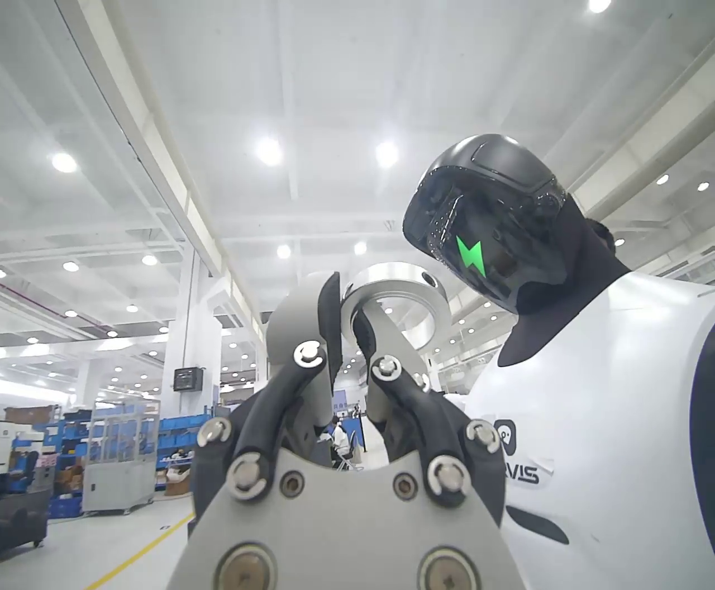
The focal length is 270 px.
**Question:** what depth is the point at column 346, row 179 at
**Answer:** Approximately 18 ft

**Question:** The point at column 84, row 301 or the point at column 457, row 366, farther from camera?
**Answer:** The point at column 457, row 366

**Question:** What is the distance between the point at column 477, row 52 and the point at column 284, row 195, measured point to point?
**Answer:** Approximately 13 ft

**Question:** Now find how far the point at column 457, row 366 is from the point at column 346, row 179.
**Answer:** Approximately 25 ft

**Question:** I want the one farther from the camera, the point at column 477, row 52 or the point at column 260, row 202.
**Answer:** The point at column 260, row 202

**Question:** The point at column 284, row 195 — depth?
**Answer:** Approximately 18 ft

**Question:** Is distance camera to the point at column 305, row 33 smaller than 5 ft?
**Answer:** Nope

